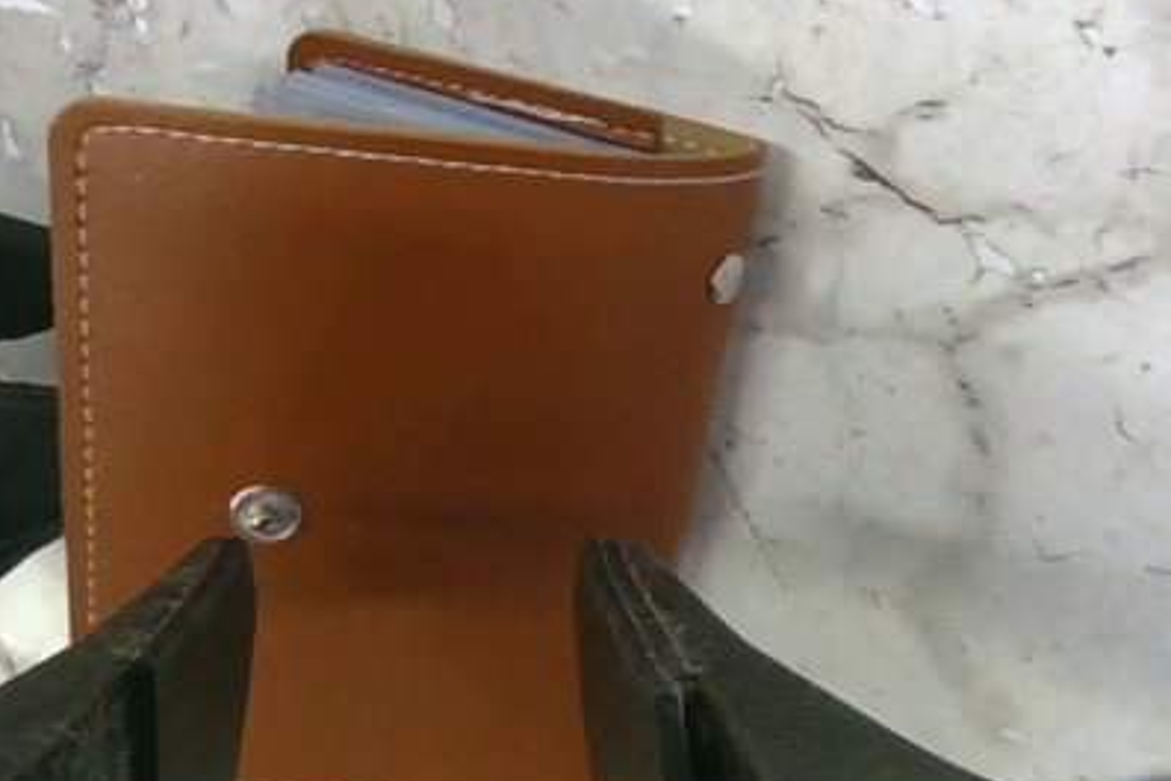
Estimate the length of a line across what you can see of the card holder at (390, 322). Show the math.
True size ≈ 8.0 cm
Opposite edges: (63, 368), (688, 504)
Size in the image = sqrt((688 - 63)^2 + (504 - 368)^2) = 640 px
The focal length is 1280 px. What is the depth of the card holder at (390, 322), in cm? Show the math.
Depth = focal length * true size / size in the image = 1280 * 8.0 / 640 = 16.0 cm
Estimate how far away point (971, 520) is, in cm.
16.0
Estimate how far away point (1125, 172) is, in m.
0.139
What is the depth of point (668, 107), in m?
0.163
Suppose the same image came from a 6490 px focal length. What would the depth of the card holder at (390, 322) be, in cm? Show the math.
Depth = focal length * true size / size in the image = 6490 * 8.0 / 640 = 81.1 cm
